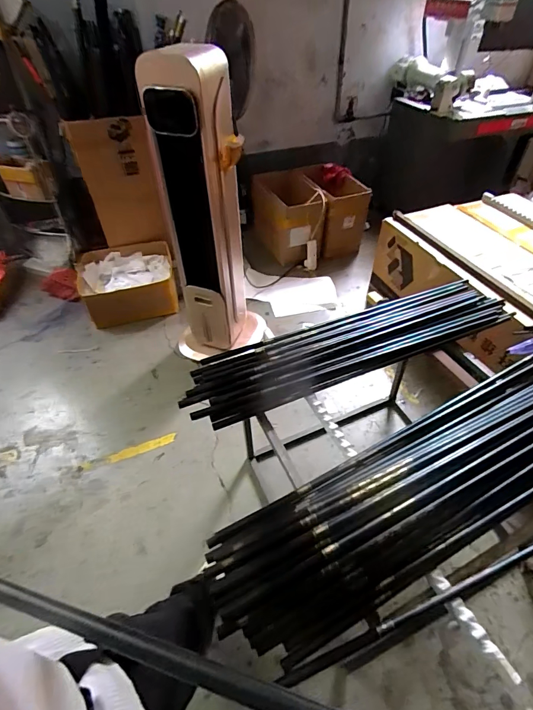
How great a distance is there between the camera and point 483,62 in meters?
1.982

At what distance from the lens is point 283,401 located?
99.4 cm

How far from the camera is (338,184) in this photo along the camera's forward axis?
225.2 centimetres

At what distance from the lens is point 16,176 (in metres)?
1.779

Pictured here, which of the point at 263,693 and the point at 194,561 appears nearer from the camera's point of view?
the point at 263,693

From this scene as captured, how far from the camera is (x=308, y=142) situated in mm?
2405

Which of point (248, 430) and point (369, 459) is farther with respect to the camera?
point (248, 430)

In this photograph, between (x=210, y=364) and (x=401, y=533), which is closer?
(x=401, y=533)

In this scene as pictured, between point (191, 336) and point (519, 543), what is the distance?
1431 mm

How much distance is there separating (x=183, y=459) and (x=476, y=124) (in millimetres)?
2215

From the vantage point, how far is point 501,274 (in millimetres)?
1534

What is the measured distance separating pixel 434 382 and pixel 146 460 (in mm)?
1227

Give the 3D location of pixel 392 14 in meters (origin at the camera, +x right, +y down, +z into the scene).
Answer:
(0.697, -1.881, 2.057)

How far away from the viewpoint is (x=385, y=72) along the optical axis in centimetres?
221.3

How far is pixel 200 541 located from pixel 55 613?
0.993m

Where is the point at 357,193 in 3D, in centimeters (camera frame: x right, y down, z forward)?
(49.6, -87.8, 204.8)

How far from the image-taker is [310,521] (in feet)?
2.406

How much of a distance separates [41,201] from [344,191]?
5.214ft

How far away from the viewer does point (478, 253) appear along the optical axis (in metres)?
1.614

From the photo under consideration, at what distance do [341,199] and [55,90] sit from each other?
1.432 meters

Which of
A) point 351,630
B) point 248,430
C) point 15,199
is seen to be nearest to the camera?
point 351,630

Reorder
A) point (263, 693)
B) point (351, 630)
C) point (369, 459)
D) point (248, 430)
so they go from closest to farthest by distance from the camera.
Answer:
1. point (263, 693)
2. point (351, 630)
3. point (369, 459)
4. point (248, 430)

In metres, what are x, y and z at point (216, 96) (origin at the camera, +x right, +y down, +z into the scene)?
(-0.144, -0.738, 1.073)
